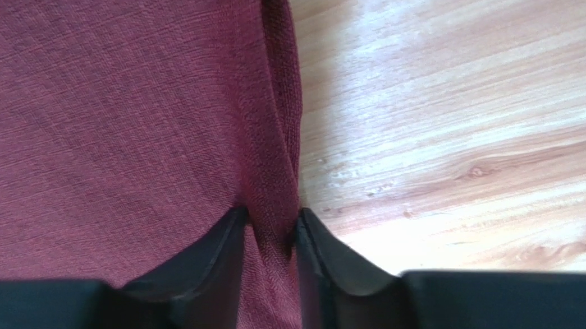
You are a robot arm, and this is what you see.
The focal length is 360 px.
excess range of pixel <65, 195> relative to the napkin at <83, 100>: 21 mm.
